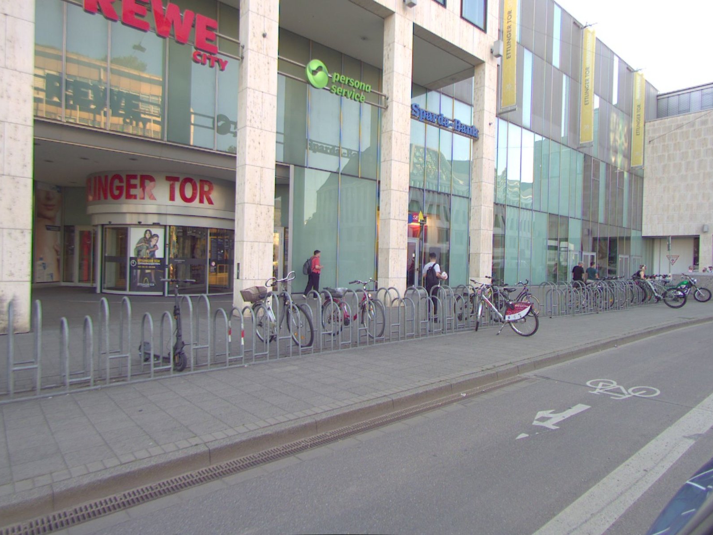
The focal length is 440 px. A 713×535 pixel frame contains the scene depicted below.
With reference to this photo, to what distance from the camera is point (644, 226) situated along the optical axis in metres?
39.7

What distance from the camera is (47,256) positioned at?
59.5 feet

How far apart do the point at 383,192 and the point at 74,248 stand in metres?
13.8

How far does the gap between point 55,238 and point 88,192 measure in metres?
4.49

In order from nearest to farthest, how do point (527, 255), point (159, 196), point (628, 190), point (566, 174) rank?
point (159, 196) < point (527, 255) < point (566, 174) < point (628, 190)

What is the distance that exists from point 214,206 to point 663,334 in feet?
44.9

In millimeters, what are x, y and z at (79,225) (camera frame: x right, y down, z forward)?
(-11907, -1724, 18656)

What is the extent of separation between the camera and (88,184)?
1559cm

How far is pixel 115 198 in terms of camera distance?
580 inches

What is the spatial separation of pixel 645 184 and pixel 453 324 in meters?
38.0

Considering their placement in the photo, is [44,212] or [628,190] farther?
[628,190]

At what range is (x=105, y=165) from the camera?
14290 millimetres

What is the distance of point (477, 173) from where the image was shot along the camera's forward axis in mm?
17587

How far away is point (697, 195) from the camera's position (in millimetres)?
36921

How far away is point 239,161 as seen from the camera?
36.0 feet

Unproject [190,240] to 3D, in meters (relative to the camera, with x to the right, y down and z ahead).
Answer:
(-7.24, -1.14, 19.08)

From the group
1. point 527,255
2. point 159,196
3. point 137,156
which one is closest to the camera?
point 137,156

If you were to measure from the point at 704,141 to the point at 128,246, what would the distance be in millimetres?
42992

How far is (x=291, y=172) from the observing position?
15425 mm

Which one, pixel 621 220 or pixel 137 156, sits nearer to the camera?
pixel 137 156

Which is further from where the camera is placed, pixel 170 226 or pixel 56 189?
pixel 56 189

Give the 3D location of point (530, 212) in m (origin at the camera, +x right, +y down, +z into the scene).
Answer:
(10.30, -3.14, 26.41)

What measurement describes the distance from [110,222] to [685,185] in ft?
140
